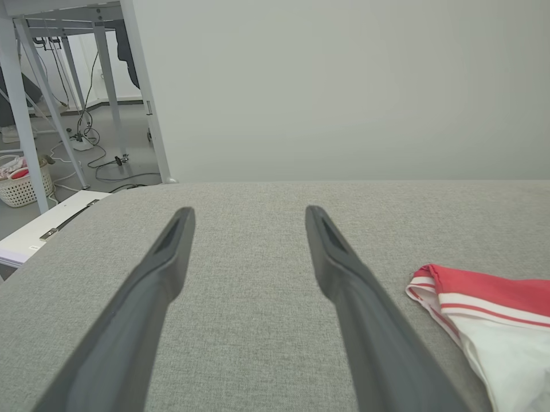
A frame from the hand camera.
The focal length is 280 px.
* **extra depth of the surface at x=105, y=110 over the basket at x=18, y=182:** 1379 mm
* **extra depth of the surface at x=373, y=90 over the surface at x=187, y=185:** 116 mm
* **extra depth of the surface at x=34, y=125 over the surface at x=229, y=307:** 1801 mm
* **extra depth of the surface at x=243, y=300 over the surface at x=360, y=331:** 190 mm
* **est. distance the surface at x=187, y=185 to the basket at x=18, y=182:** 1184 mm
